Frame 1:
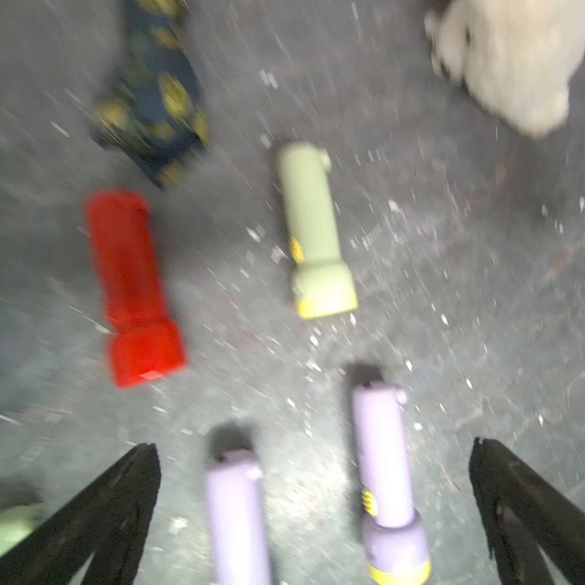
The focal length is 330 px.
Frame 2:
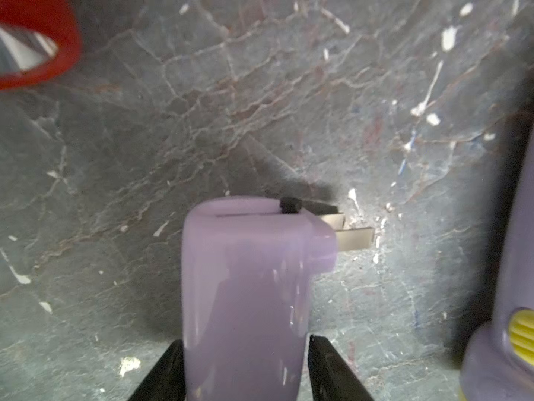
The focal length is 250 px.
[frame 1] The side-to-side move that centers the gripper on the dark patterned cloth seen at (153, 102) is eleven centimetres to the left.
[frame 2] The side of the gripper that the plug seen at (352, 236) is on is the right.
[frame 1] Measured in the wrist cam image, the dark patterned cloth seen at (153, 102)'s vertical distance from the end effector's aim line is nine centimetres up.
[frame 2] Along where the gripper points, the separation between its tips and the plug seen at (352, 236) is one centimetre.
